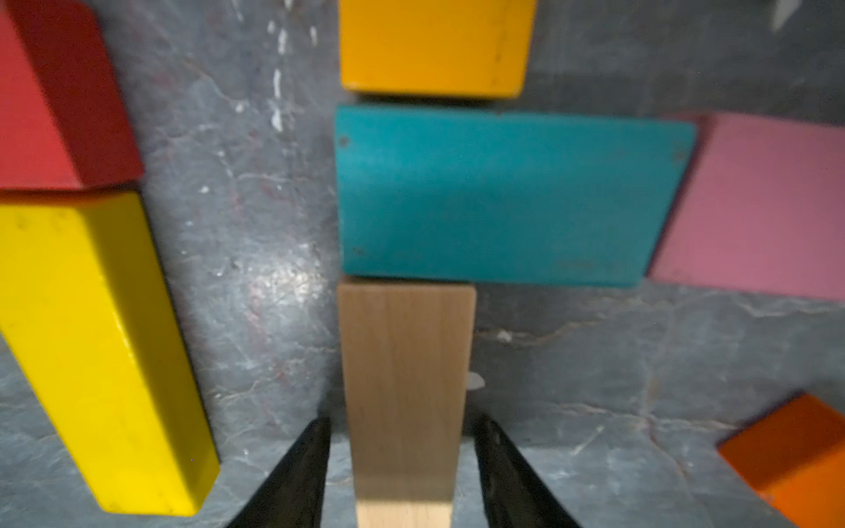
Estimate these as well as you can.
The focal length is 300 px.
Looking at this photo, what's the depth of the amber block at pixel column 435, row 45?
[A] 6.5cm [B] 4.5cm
B
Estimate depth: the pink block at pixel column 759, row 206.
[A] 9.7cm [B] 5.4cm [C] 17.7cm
B
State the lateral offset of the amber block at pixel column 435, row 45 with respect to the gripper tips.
0.3cm to the right.
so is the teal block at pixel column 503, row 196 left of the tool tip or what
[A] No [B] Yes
A
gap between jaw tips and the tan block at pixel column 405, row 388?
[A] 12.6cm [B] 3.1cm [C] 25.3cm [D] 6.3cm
B
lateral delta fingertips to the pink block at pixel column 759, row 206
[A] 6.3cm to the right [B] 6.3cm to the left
A
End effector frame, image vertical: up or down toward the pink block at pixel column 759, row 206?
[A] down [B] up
B
